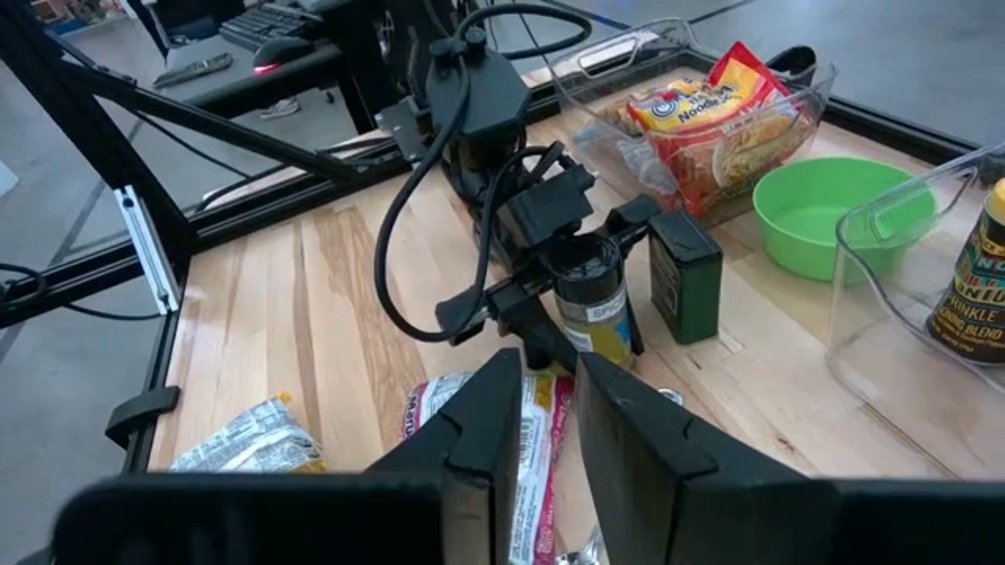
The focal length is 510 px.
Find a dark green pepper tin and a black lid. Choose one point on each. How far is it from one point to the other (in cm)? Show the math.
Dark green pepper tin: pixel (688, 275), depth: about 32.8 cm
Black lid: pixel (589, 286), depth: about 30.3 cm
Difference across the image: about 6.8 cm
Depth difference = 32.8 - 30.3 = 2.5 cm
Distance = sqrt(difference across the image^2 + depth difference^2) = sqrt(6.8^2 + 2.5^2) = 7.2 cm
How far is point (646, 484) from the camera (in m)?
0.07
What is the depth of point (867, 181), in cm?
41.8
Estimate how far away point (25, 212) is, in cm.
344.5
